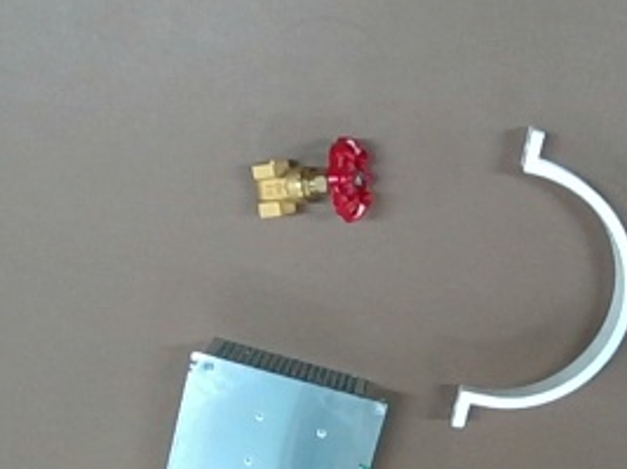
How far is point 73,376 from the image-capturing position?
638mm

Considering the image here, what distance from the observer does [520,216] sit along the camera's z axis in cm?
58.4

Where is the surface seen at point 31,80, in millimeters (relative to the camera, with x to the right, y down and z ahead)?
(-182, -99, 604)

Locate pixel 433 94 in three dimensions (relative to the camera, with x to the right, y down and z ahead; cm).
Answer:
(7.6, -8.7, 57.7)

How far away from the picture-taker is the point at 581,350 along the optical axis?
1.952 ft

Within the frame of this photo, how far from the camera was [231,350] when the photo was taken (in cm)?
61.0

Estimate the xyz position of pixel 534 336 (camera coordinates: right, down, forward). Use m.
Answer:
(0.147, 0.068, 0.597)

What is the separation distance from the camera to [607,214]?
553 mm

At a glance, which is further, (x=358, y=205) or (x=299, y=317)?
(x=299, y=317)

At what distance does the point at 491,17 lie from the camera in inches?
22.25

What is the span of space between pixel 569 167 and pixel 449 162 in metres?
0.08

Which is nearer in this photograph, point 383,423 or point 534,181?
point 534,181

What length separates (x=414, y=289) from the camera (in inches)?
23.64

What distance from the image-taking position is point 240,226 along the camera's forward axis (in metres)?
0.61

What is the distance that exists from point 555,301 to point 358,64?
0.655 ft

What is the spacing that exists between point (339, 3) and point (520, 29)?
113 millimetres

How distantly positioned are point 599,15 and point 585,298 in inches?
7.05

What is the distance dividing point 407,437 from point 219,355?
0.14 m

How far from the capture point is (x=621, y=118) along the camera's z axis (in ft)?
1.86

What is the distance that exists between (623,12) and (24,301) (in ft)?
1.43
